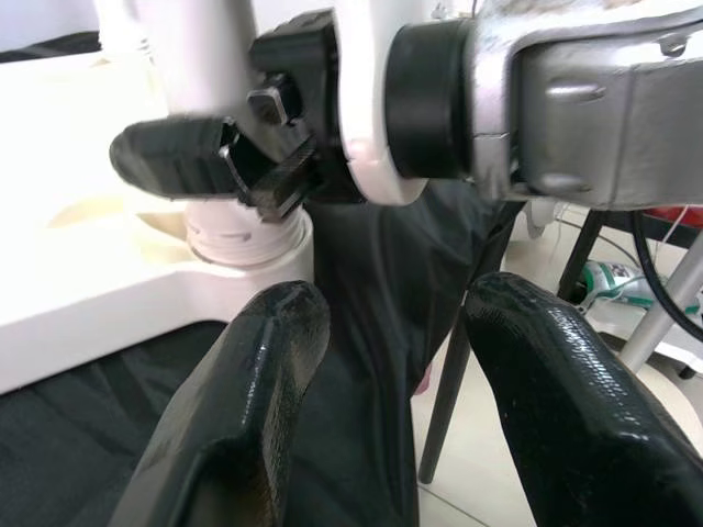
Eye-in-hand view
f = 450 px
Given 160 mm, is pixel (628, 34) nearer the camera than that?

Yep

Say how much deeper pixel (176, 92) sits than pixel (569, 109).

44 mm

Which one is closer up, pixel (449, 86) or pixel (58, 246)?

Pixel (449, 86)

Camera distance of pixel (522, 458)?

72 mm

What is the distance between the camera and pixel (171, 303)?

173 mm

